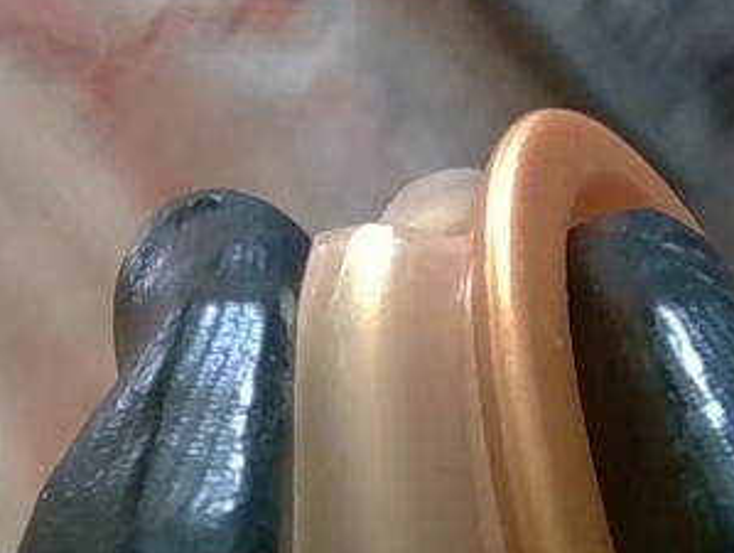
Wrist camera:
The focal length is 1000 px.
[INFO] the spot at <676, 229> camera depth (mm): 88
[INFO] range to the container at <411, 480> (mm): 76
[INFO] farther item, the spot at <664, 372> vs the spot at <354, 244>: spot at <354, 244>
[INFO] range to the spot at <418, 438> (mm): 77
